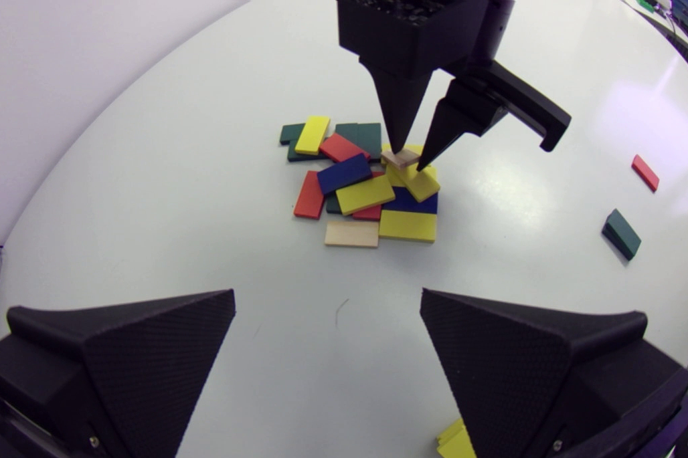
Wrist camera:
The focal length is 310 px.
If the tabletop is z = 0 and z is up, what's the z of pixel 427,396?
About 0.0 cm.
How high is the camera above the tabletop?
About 21.3 cm.
